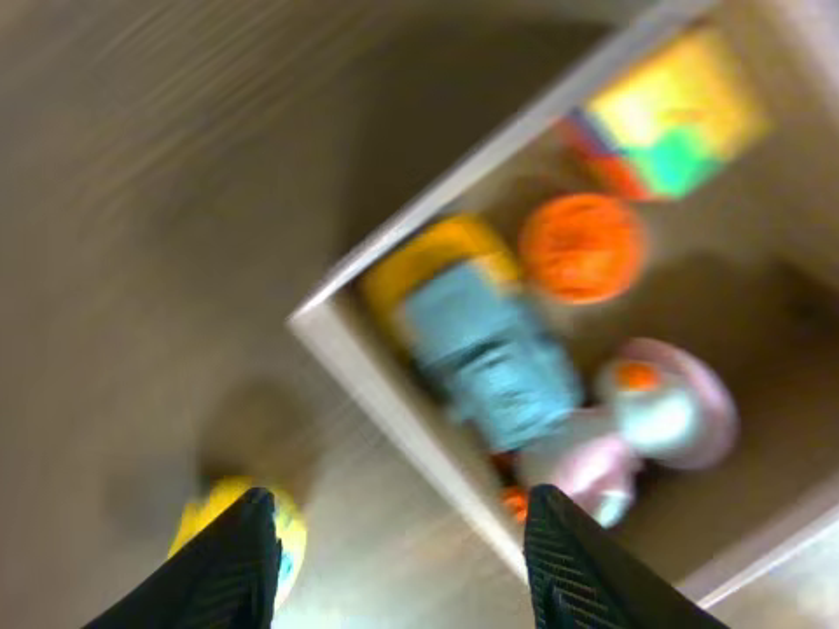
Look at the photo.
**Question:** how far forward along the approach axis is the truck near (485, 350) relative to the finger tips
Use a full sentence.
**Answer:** Looking down the gripper's axis, the fingertips are behind the truck near (485, 350) by 0.129 m.

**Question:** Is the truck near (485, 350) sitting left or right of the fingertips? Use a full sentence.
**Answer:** To center on the truck near (485, 350), the arm must translate right.

